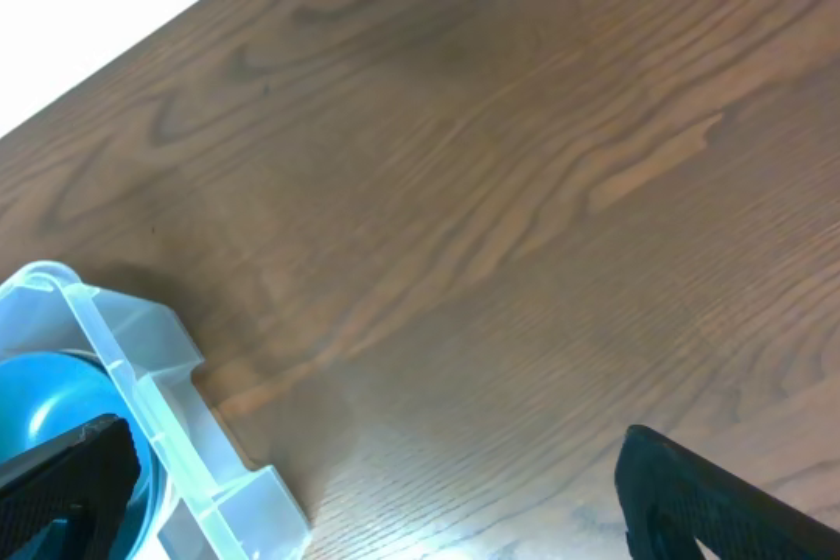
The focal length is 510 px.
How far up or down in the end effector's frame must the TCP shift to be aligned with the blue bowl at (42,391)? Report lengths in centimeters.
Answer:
17.2 down
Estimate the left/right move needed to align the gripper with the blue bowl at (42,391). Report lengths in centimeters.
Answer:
25.7 left
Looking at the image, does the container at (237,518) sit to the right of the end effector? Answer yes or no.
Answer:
no
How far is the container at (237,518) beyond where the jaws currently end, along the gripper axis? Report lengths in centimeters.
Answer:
15.4
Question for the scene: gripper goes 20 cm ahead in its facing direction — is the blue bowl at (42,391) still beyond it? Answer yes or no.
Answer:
yes
